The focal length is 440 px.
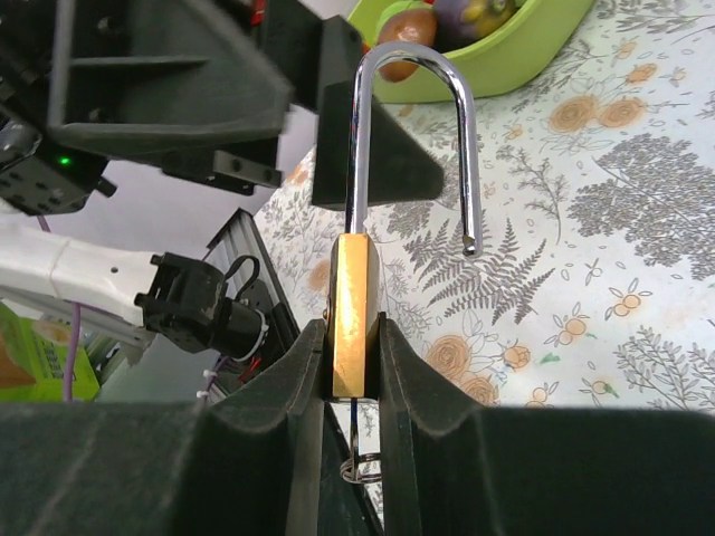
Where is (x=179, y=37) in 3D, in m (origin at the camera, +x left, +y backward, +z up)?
(0.054, -0.131, 0.071)

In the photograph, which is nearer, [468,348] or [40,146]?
[40,146]

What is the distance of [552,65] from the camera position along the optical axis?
42.1cm

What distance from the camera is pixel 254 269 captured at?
575 millimetres

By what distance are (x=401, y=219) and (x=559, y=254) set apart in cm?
18.1

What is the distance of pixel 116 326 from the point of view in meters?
0.77

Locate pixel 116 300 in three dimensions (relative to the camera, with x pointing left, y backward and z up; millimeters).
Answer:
(232, -419, -27)

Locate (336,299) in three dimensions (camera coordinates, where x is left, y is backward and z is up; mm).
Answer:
(6, -118, -7)

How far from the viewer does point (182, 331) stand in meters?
0.44

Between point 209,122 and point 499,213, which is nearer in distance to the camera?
point 209,122

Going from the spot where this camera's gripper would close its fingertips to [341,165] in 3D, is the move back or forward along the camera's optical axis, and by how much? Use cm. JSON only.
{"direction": "forward", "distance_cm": 6.4}

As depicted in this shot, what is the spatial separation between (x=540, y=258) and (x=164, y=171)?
27.0cm

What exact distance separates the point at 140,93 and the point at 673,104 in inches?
14.03

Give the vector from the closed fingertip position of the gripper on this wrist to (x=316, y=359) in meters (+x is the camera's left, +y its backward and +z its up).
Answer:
(0.009, 0.043, -0.002)

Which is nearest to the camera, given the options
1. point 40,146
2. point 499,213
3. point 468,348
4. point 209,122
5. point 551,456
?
point 551,456

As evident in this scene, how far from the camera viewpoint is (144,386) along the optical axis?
712mm

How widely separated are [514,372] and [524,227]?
121mm

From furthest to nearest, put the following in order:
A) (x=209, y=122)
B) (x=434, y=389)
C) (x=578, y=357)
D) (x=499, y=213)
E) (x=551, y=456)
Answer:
(x=499, y=213) → (x=578, y=357) → (x=209, y=122) → (x=434, y=389) → (x=551, y=456)

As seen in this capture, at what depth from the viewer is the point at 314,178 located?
22.8 centimetres

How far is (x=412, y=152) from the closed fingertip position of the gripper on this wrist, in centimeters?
8.6

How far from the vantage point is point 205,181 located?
0.19 meters

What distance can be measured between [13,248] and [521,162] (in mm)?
467

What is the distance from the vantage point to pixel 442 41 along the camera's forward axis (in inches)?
16.44

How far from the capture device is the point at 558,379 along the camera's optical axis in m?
0.28

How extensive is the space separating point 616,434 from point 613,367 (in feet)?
0.89

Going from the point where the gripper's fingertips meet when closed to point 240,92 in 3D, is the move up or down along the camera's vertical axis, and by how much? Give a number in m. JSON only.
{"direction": "up", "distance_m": 0.067}

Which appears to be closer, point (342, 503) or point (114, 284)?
point (342, 503)
